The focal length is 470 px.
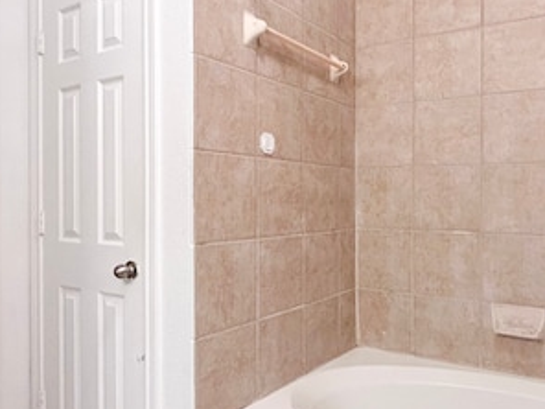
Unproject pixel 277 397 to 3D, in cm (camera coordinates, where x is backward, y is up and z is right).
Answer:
(-163, -68, 3)

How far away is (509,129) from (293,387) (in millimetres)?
1267

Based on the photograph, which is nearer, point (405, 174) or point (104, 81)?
point (104, 81)

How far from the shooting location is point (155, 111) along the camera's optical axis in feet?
4.93

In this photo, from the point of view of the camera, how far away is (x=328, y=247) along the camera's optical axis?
1.97 m

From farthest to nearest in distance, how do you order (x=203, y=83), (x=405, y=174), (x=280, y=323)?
(x=405, y=174) > (x=280, y=323) > (x=203, y=83)

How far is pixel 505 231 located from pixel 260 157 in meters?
0.99

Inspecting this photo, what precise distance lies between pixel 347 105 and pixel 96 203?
3.64ft

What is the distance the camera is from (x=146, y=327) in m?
1.52

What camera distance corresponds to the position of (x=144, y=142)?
1.55m

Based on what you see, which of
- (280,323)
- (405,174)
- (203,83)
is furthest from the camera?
(405,174)

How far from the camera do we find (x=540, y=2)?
5.59ft

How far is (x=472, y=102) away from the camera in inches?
72.5

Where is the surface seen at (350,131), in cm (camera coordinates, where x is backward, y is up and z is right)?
(-212, 32, 37)

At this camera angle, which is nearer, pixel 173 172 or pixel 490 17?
pixel 173 172

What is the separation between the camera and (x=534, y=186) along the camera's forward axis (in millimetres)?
1699

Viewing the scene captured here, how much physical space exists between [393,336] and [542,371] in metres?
0.61

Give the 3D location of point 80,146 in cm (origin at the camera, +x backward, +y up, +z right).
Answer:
(-178, 20, -68)

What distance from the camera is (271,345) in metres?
1.67

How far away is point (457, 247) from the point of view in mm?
1872

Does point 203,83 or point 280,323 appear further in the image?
point 280,323

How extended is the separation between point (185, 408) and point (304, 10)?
58.5 inches

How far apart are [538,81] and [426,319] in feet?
3.39
